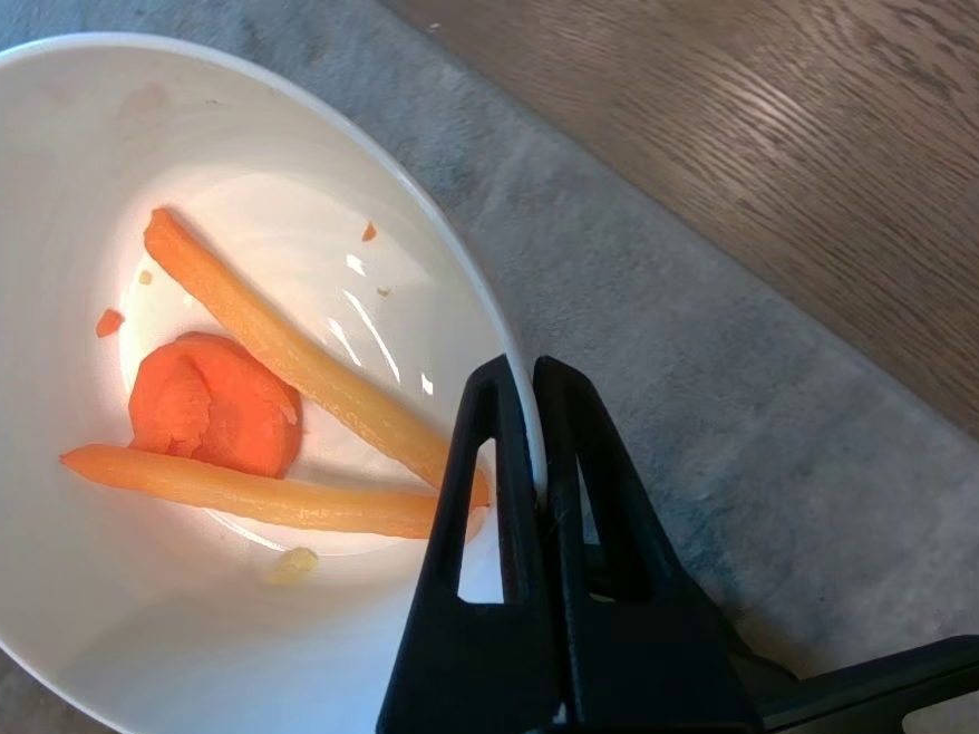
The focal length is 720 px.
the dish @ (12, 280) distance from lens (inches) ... 5.4
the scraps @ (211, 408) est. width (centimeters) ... 2.6
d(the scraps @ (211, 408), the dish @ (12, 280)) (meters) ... 0.044
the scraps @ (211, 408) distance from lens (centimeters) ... 15.0
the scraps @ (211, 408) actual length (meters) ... 0.037
